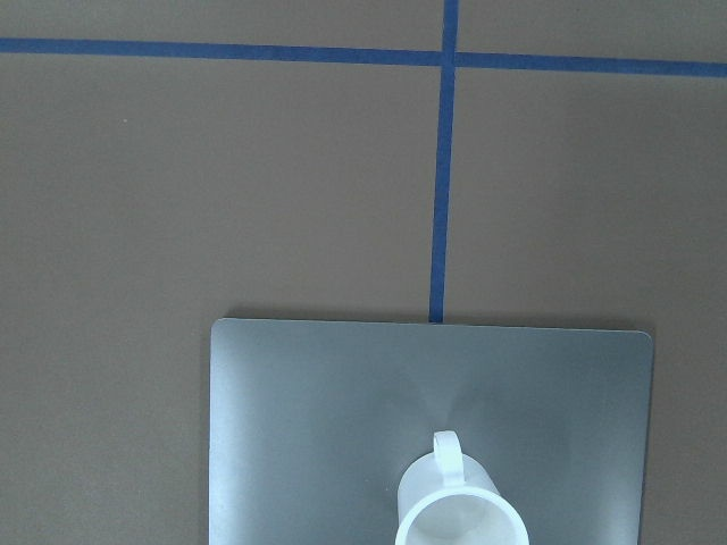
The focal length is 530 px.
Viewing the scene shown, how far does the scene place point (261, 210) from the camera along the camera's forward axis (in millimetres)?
361

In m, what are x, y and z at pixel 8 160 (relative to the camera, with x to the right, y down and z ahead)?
(-0.243, -0.079, 0.360)

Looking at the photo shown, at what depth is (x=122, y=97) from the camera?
0.356 meters

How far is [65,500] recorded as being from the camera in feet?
1.232

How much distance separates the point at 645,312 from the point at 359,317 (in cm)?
19.7

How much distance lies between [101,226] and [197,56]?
133 millimetres

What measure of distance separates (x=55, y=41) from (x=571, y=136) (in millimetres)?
354

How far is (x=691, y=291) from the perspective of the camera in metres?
0.362

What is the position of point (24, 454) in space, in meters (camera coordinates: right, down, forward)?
(-0.241, 0.127, 0.374)

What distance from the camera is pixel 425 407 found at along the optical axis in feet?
1.172

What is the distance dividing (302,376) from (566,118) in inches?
9.77

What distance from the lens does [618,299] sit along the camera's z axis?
1.191 feet

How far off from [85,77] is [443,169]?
9.82 inches

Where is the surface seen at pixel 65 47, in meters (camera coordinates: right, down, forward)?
(-0.201, -0.154, 0.354)

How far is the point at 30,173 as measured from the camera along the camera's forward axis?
36.0cm

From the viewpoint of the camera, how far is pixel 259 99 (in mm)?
356

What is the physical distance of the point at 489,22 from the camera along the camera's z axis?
35.1cm

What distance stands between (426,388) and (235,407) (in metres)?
0.130
